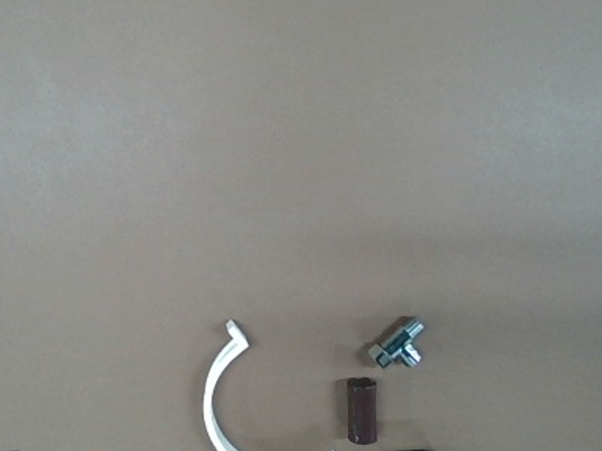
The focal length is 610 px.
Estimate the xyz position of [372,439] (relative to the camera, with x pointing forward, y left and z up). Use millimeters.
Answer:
(609, -71, -215)

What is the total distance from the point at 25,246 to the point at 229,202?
20.6 centimetres

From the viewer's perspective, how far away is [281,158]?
23.52 inches

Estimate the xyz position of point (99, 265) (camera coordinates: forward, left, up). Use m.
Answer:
(0.585, 0.200, -0.040)

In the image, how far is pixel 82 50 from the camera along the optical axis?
569 mm

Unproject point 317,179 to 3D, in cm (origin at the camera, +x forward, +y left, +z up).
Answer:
(60.3, -1.5, 4.5)

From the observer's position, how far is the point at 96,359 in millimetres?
592

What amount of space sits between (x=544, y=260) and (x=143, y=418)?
43.8 centimetres

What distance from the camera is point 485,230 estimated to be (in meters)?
0.626

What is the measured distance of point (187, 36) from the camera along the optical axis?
0.579 m

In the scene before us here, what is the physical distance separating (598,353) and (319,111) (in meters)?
0.380

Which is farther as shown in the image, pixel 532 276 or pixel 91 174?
pixel 532 276

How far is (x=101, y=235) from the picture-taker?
58.3 cm

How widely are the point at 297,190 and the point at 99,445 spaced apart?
0.331 meters

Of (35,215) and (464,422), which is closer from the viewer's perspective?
(35,215)

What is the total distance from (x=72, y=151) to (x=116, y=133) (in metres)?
0.046

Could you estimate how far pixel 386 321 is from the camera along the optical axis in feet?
2.039

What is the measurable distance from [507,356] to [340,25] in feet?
1.215

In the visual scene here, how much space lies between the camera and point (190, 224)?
1.943 ft

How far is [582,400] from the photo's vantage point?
65.2cm

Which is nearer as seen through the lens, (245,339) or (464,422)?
(245,339)
